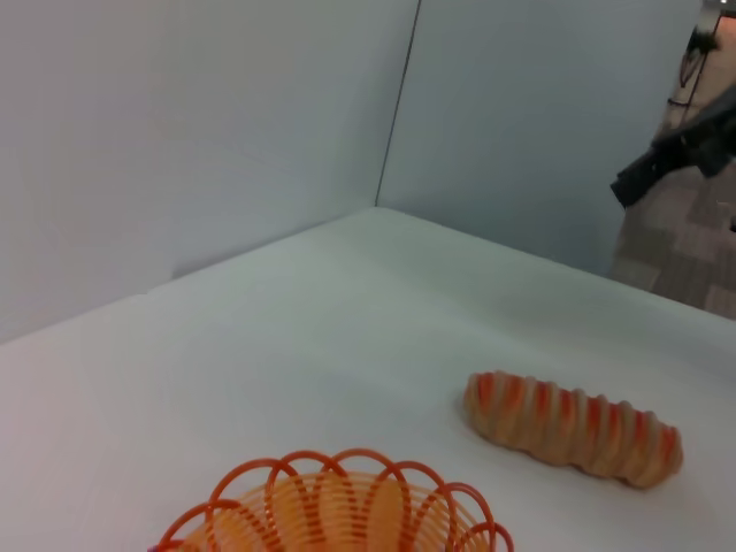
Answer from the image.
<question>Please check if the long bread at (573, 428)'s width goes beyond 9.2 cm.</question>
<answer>no</answer>
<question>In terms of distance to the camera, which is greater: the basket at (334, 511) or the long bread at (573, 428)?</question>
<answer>the long bread</answer>
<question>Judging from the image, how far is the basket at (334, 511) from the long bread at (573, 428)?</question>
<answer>17.7 cm</answer>
